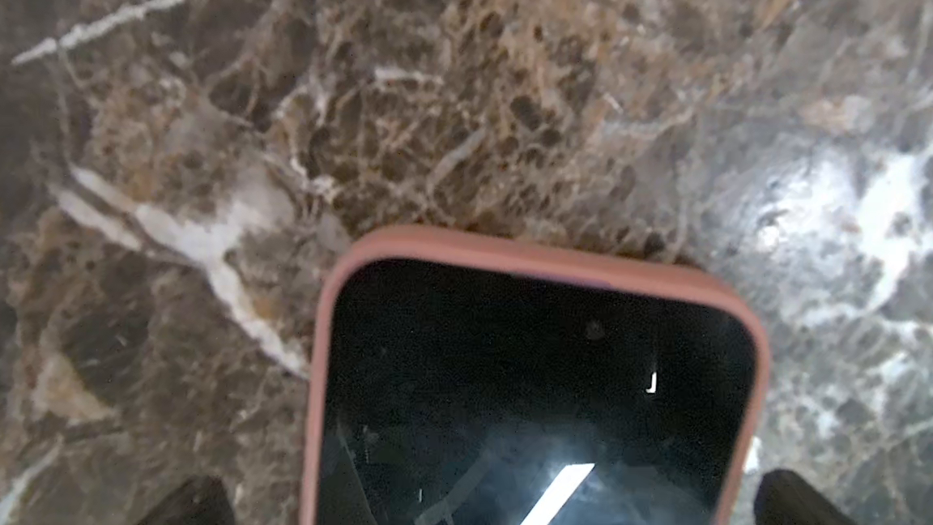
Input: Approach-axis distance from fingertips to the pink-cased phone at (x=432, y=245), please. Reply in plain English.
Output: About 0.4 inches, forward only.
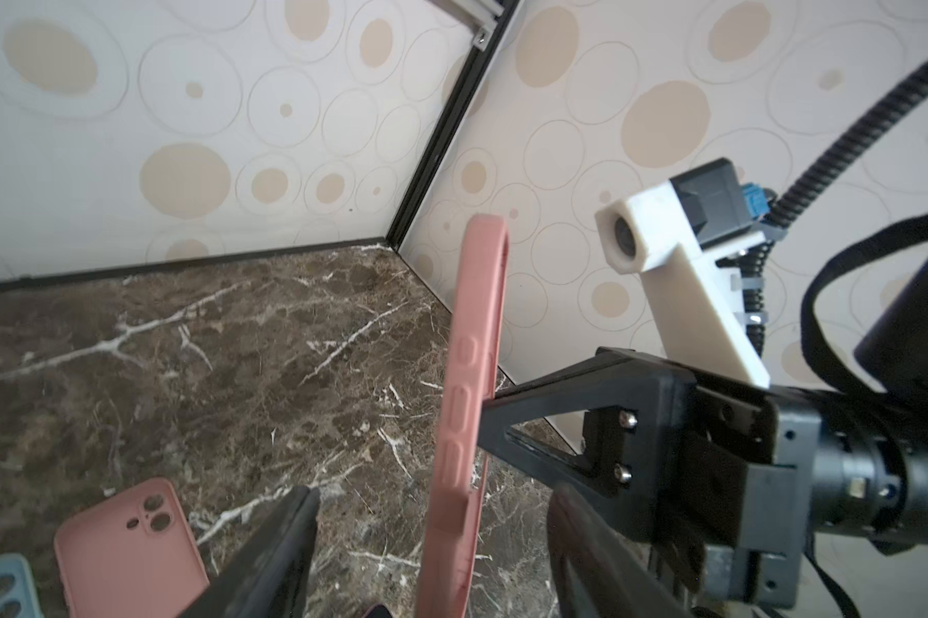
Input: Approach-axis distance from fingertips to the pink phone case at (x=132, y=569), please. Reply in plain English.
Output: About 3.8 inches, forward only.
